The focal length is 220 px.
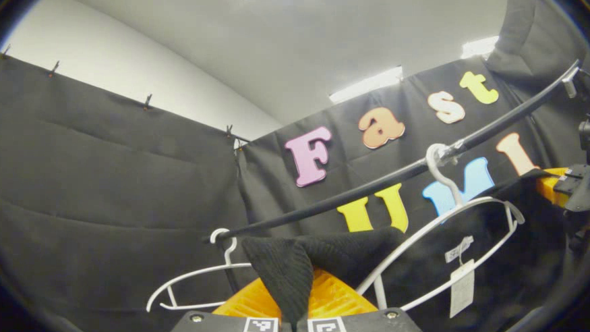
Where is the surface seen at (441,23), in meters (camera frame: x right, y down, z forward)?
(1.786, -1.883, 1.555)

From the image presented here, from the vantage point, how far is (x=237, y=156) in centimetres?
140.1

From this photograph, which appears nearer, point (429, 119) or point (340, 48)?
point (429, 119)

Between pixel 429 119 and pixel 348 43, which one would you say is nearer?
pixel 429 119

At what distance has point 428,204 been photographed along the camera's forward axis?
0.84m

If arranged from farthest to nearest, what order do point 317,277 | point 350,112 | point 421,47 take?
point 421,47
point 350,112
point 317,277

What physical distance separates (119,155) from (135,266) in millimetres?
514

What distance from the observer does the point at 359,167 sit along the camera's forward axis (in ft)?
3.52

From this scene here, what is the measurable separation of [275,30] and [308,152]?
67.96 inches

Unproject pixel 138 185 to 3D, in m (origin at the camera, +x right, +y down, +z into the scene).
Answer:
(-0.636, 0.100, 0.710)

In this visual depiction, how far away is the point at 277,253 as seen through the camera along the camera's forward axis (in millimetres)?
110

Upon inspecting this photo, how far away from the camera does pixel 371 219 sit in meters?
0.95

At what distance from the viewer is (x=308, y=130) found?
4.197 feet

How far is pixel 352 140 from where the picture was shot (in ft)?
3.76

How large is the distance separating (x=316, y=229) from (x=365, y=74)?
96.89 inches

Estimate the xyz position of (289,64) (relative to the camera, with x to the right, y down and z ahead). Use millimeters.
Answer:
(-63, -1391, 2346)

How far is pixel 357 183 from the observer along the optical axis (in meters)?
1.04

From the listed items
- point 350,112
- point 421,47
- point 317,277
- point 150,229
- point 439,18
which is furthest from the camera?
point 421,47

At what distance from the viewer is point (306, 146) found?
48.55 inches

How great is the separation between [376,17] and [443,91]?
149.9cm

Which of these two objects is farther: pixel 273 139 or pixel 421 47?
pixel 421 47

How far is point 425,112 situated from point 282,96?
2.14m

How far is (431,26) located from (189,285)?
3.29m
